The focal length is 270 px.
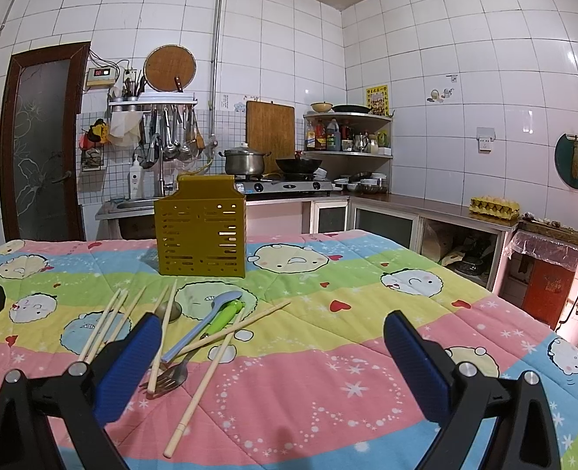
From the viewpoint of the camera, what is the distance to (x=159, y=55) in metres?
1.365

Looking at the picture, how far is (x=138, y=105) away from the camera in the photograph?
134.9 cm

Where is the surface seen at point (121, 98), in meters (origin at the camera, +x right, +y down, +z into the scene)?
(-1.019, -0.852, 1.270)

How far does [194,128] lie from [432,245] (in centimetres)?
165.8

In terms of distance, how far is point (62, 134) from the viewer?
1.166 metres

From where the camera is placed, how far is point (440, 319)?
27.8 centimetres

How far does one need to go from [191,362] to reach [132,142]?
5.239 feet

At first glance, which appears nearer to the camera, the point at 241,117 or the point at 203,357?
the point at 203,357

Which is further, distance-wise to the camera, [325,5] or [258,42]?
[325,5]

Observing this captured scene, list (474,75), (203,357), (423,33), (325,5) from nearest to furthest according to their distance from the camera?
1. (203,357)
2. (474,75)
3. (423,33)
4. (325,5)

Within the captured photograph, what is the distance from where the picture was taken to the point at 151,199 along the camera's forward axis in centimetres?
145.7

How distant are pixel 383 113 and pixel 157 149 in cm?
181.9

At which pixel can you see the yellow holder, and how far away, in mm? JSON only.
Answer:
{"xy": [201, 231], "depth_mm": 419}

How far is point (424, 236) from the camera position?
1.403m

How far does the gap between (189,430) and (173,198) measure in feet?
1.353

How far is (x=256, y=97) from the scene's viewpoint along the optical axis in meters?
1.871

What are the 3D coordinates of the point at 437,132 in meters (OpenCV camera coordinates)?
(1.129, -0.764, 1.693)

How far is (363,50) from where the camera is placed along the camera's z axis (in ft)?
6.781
